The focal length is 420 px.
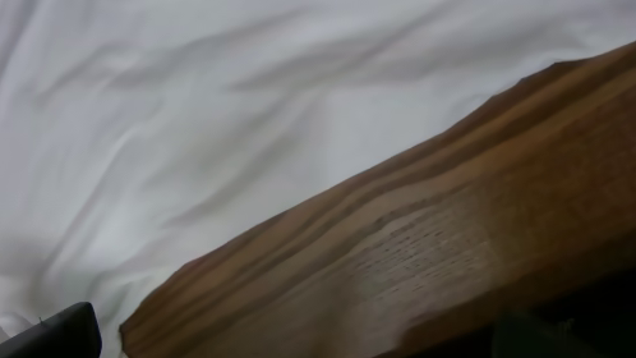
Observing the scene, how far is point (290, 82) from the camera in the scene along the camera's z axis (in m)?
0.202

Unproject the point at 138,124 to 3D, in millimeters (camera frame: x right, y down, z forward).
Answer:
(-106, -32, 241)

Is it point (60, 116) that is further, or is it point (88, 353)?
point (60, 116)

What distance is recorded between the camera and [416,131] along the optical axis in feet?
0.648

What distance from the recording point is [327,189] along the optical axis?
228mm

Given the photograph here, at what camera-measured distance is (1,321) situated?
0.421 m

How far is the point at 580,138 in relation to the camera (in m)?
0.180

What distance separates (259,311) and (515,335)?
9.11 inches

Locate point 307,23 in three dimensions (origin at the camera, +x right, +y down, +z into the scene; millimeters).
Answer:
(-5, -70, 186)

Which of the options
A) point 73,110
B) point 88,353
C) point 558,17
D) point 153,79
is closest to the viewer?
point 88,353

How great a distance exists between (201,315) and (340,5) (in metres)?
0.248

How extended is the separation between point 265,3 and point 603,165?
0.166m

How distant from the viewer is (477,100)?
0.183 m

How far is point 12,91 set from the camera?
255 millimetres

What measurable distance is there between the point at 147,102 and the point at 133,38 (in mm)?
35

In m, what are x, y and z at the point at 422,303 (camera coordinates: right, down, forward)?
(0.062, 0.074, 0.251)

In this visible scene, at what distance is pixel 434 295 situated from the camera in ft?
0.805

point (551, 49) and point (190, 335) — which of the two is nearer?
point (551, 49)

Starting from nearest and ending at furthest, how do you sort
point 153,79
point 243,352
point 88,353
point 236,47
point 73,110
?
point 88,353 < point 236,47 < point 153,79 < point 73,110 < point 243,352

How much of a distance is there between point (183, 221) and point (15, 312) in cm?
27.1

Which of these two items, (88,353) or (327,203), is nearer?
(88,353)

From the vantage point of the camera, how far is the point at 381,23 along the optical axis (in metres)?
0.177

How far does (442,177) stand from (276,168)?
0.088 metres
